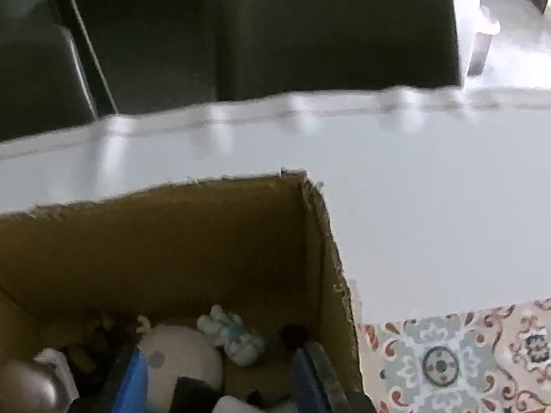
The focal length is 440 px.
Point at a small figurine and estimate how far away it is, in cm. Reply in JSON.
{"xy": [217, 324], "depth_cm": 31.0}
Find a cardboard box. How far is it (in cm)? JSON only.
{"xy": [11, 286], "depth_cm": 30.2}
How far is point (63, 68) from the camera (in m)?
0.54
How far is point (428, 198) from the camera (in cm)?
38.5
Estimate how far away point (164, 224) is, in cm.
24.7
